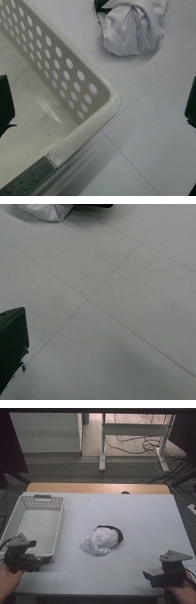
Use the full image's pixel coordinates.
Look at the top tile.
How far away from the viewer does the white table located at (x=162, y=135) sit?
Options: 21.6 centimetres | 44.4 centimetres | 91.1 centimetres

21.6 centimetres

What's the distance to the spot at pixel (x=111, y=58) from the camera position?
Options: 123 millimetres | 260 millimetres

260 millimetres

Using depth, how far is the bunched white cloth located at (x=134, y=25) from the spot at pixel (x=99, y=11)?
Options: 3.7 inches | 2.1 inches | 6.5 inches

3.7 inches

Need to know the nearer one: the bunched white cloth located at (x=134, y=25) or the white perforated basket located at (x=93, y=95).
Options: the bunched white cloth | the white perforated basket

the white perforated basket

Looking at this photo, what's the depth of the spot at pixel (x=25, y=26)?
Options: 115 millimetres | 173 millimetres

173 millimetres

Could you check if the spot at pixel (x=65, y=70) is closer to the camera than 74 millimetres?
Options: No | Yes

No

